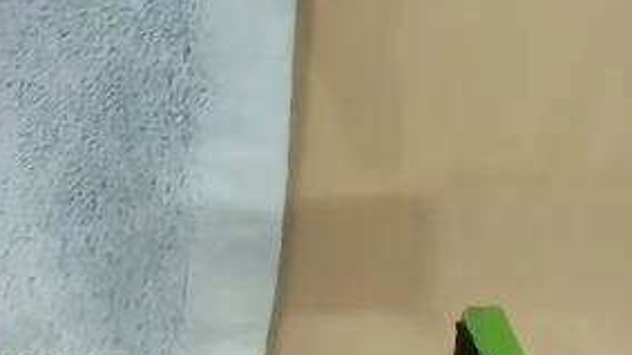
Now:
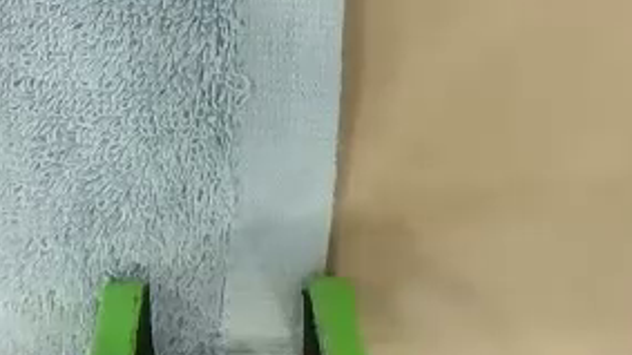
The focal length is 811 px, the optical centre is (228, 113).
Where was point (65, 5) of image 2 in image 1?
[53, 16]
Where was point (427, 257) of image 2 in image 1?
[371, 248]
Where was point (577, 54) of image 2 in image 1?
[501, 64]
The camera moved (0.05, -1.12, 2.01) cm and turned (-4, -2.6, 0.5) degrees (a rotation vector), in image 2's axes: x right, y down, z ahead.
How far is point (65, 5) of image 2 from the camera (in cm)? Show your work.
In image 1: (53, 16)
Lens distortion: small
Corrected for the turn = (53, 16) rotated by (4, 2.6, -0.5) degrees = (88, -40)
Shift in y = -40 - 5 = -45 px
Pixels from centre = -40 - 113 = -153 px
Depth = (focal length · move down - pixels from centre · move ahead) / shift = (811 · (-1.12) - (-153) · 2.01) / (-45) = (-908.32 - (-307.53)) / (-45) = -600.79 / (-45) = 13.4 cm
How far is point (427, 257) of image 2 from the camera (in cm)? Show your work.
In image 1: (371, 248)
Lens distortion: too large to triangulate
Estimated depth ≈ 15.4 cm
